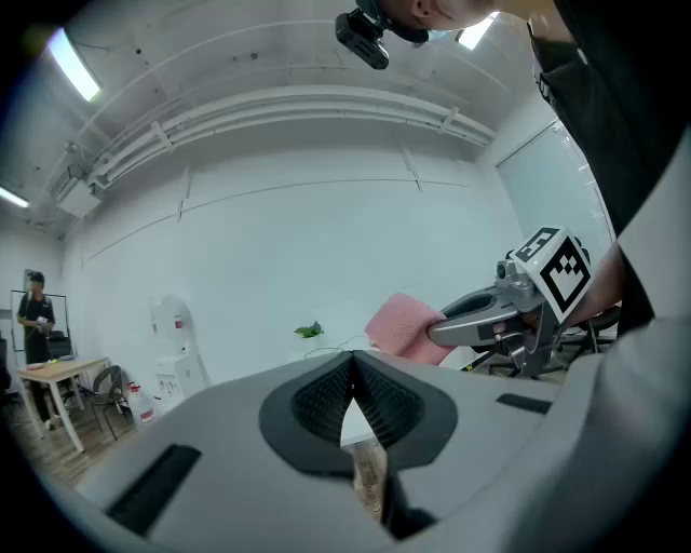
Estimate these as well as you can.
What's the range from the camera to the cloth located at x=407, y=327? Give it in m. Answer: 0.18 metres
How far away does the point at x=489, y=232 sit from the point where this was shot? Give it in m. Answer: 1.76 metres
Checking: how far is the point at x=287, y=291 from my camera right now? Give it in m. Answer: 1.23 metres
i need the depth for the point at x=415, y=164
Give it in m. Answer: 1.67 metres
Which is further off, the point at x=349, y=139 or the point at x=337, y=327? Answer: The point at x=349, y=139
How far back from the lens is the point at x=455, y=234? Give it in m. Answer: 1.61 metres
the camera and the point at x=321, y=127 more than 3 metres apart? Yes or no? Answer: No
